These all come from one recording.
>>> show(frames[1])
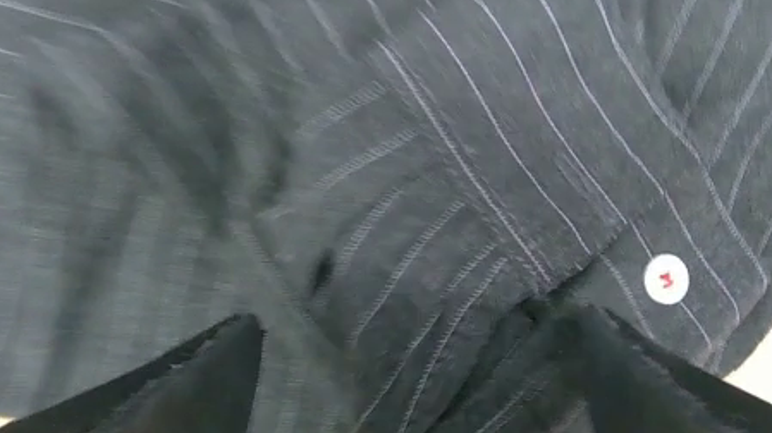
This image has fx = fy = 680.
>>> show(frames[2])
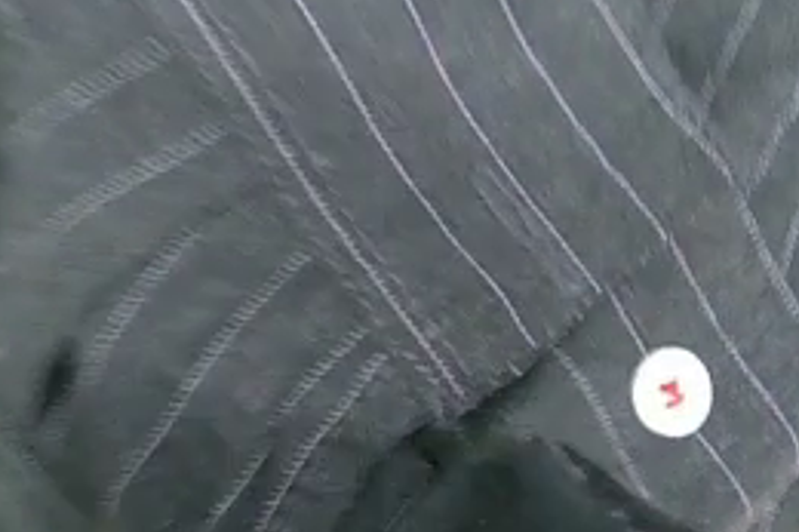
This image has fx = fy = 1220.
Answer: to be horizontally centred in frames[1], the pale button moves left.
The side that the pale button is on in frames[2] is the right.
